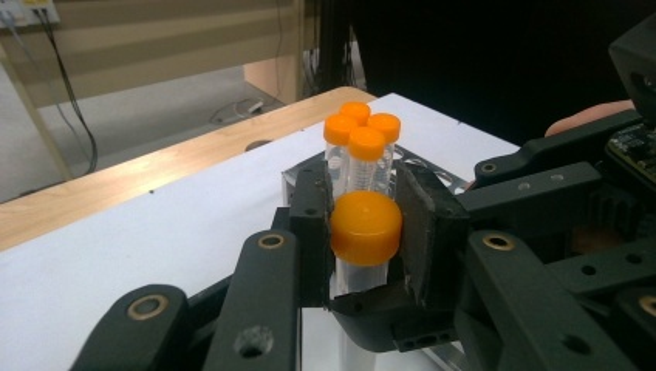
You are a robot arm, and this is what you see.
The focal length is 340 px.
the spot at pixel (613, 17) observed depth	30 in
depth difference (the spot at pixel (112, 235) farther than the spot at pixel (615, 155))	7 in
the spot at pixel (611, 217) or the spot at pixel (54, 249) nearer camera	the spot at pixel (611, 217)
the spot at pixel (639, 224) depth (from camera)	4 in
